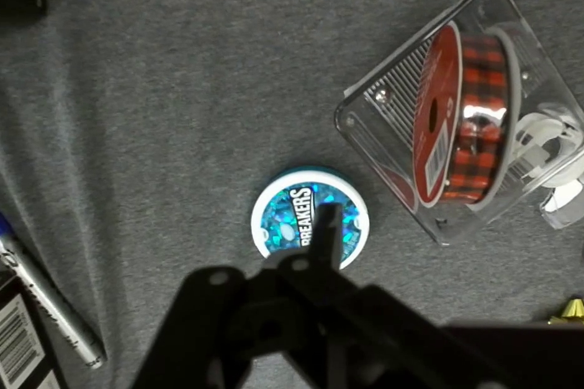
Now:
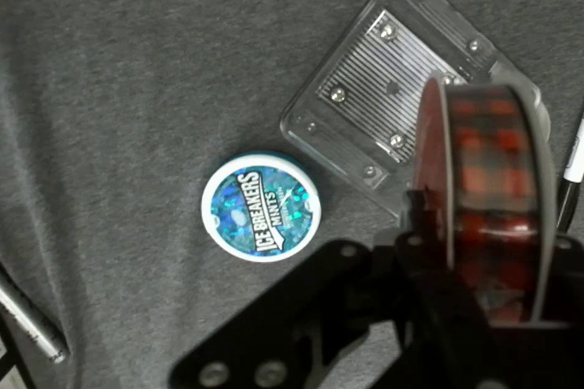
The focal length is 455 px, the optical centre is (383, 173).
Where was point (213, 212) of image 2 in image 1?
[263, 226]
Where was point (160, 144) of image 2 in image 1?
[211, 154]
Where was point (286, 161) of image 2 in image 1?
[337, 177]
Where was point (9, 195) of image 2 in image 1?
[57, 200]
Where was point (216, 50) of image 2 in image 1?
[275, 64]
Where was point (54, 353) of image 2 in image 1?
[93, 359]
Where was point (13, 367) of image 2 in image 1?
[51, 371]
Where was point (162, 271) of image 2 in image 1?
hidden
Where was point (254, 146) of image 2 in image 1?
[305, 161]
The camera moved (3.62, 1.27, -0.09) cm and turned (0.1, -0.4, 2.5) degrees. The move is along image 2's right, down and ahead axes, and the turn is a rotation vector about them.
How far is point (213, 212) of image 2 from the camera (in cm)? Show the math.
Same point in image 1: (263, 226)
Lens distortion: small
Without the rotation = (263, 226) rotated by (-0.1, 0.4, -2.5) degrees = (269, 232)
Shift in x = 269 − 213 = 56 px
Pixels from centre = 269 − 383 = -114 px
Depth = (focal length × move right − pixels from centre × move ahead) / shift = (455 × 3.62 − (-114) × (-0.09)) / 56 = (1647.1 − 10.26) / 56 = 1636.84 / 56 = 29.2 cm
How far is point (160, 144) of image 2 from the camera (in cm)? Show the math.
Same point in image 1: (211, 154)
Lens distortion: small
Without the rotation = (211, 154) rotated by (-0.1, 0.4, -2.5) degrees = (214, 162)
Shift in x = 214 − 160 = 54 px
Pixels from centre = 214 − 383 = -169 px
Depth = (focal length × move right − pixels from centre × move ahead) / shift = (455 × 3.62 − (-169) × (-0.09)) / 54 = (1647.1 − 15.21) / 54 = 1631.89 / 54 = 30.2 cm
